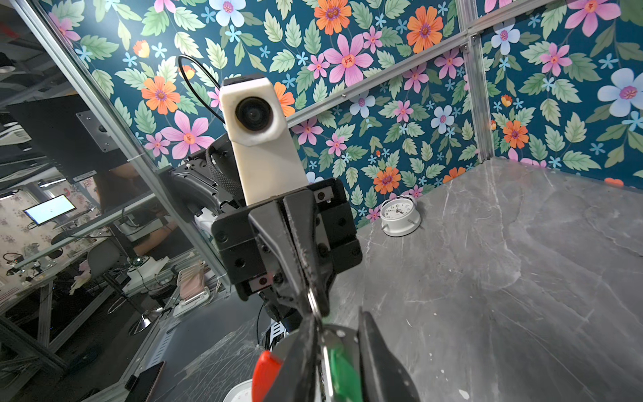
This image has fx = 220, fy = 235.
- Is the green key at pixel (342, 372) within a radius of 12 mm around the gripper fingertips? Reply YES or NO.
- NO.
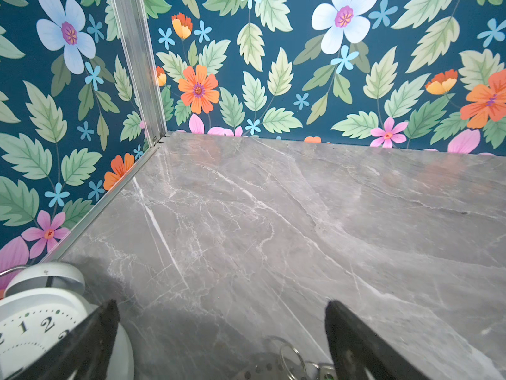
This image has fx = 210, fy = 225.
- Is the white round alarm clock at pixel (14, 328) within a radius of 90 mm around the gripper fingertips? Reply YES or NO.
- NO.
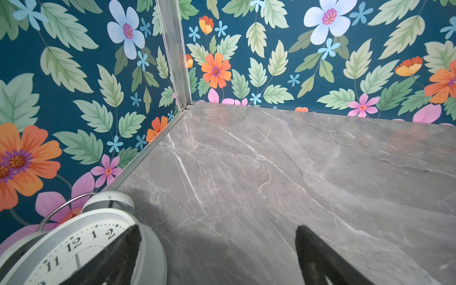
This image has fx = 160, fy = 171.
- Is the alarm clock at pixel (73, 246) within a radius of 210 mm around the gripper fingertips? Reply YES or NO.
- YES.
